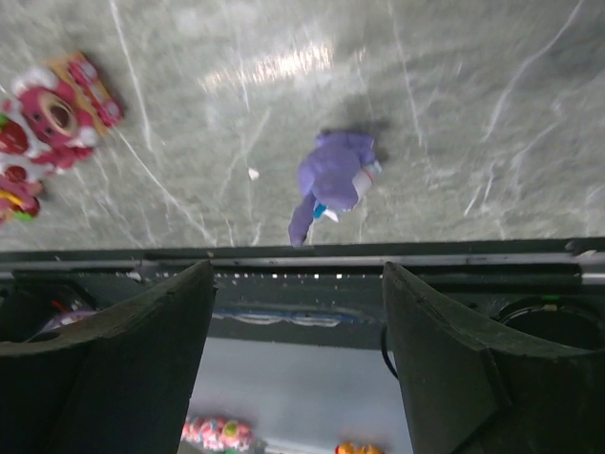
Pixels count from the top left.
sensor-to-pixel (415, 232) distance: 10 inches.
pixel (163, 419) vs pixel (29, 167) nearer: Pixel (163, 419).
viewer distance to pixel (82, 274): 18 inches.
